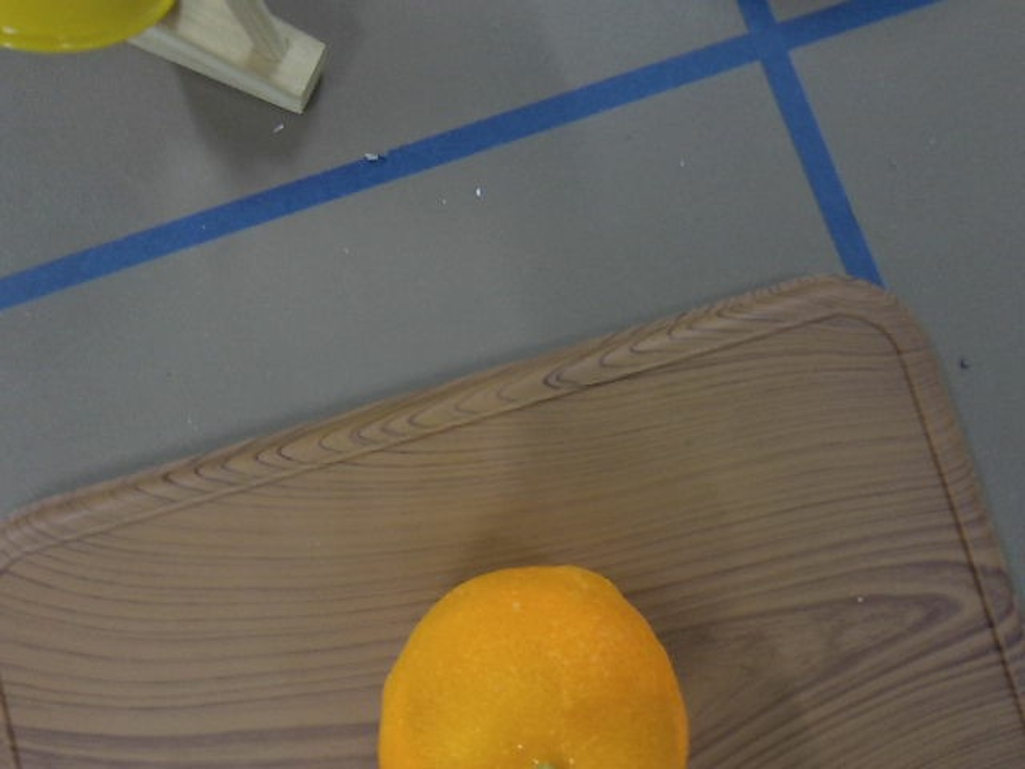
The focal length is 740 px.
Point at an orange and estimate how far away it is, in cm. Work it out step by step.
Pixel: (532, 668)
Opposite edges: (393, 667), (671, 667)
Span in pixels = 671 - 393 = 278 px
Real span ~ 6.4 cm
Distance = focal length * real span / span in pixels = 740 * 6.4 / 278 = 17.0 cm
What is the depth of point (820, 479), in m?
0.216
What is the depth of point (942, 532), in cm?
21.8
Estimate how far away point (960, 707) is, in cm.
21.3
